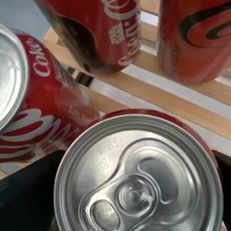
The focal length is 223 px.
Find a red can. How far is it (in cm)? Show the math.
Location: (140, 182)
Edge pixels: (55, 178), (221, 178)
Size in pixels = 221 - 55 = 166 px
Actual size: about 5.3 cm
Distance = focal length * actual size / size in pixels = 223 * 5.3 / 166 = 7.1 cm
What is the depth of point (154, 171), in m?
0.070
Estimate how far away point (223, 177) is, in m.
0.094
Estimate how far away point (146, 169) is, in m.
0.071
